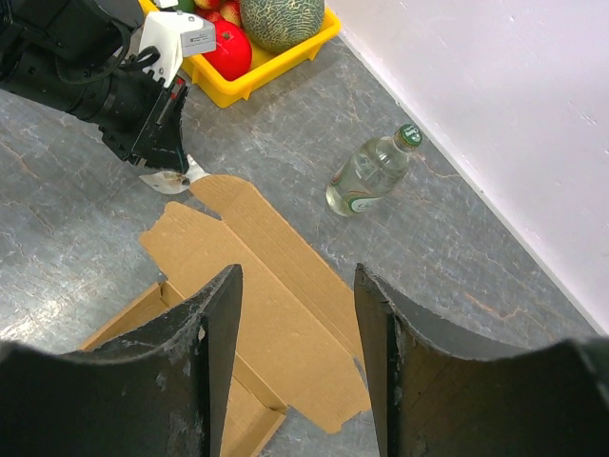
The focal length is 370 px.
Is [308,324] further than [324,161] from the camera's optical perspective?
No

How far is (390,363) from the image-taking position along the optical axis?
0.092 m

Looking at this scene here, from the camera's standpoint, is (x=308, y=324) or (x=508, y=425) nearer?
(x=508, y=425)

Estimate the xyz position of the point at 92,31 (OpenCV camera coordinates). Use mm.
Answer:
(-146, -137, 255)

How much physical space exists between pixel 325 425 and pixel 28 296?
12.54 inches

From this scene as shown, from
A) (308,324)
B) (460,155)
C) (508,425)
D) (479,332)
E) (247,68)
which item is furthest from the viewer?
(460,155)

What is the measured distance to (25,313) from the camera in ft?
1.178

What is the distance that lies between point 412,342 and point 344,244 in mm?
438

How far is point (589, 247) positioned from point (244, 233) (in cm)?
57.1

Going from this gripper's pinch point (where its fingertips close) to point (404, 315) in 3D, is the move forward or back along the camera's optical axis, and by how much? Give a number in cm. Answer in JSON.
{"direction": "back", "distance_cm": 5.6}

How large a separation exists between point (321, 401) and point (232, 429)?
0.107 metres

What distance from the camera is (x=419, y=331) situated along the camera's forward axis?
0.269 feet

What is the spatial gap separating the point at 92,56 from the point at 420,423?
1.040 feet

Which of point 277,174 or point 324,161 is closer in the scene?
point 277,174

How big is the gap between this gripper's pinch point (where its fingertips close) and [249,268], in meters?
0.202

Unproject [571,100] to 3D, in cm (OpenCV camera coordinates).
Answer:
(36.2, -17.4, 49.6)

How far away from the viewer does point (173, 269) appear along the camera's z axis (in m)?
0.362

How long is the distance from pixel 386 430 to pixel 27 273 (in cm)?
40.7

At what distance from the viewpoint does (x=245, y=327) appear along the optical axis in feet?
1.174

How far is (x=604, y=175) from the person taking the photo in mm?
520

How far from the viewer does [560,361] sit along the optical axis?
0.037 meters

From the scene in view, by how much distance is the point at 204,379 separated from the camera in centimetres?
8.9

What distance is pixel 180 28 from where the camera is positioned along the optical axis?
1.087 feet

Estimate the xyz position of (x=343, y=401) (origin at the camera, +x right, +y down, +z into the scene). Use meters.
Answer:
(0.038, 0.161, 0.346)

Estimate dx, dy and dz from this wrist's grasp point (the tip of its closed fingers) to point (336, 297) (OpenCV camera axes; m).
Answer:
(0.031, 0.042, 0.176)

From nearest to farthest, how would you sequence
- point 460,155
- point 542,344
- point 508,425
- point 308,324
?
1. point 508,425
2. point 308,324
3. point 542,344
4. point 460,155

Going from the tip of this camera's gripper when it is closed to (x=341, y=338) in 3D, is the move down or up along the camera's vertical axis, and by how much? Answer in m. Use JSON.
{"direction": "down", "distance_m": 0.081}
